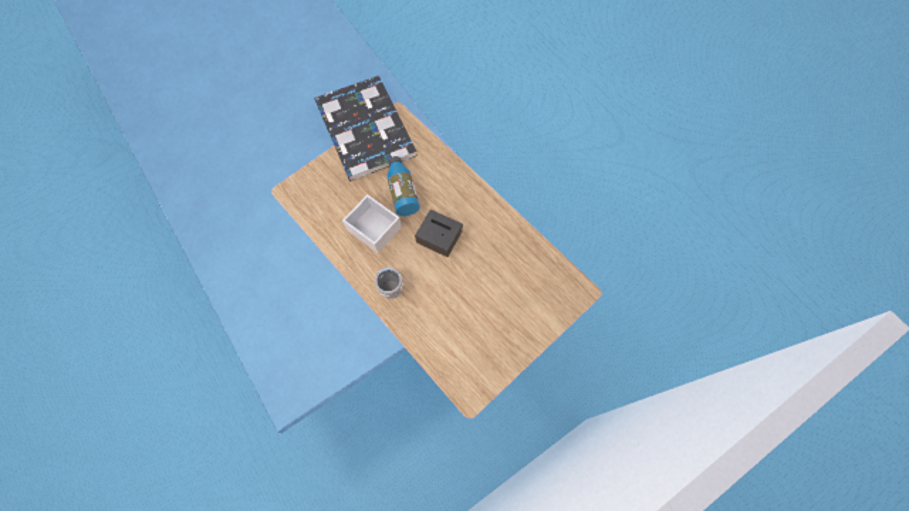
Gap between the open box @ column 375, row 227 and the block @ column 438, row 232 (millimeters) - 46 mm
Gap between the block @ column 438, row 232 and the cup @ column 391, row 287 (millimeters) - 89 mm
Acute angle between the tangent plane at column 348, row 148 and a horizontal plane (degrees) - 0 deg
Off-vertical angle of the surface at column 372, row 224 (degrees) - 90 deg
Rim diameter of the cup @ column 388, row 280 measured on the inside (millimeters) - 45 mm
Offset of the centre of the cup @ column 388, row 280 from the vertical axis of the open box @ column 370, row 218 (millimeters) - 145 mm
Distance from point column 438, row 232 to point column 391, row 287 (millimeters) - 150 mm
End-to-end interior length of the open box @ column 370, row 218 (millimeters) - 82 mm
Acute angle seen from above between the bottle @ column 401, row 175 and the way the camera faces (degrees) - 15 deg
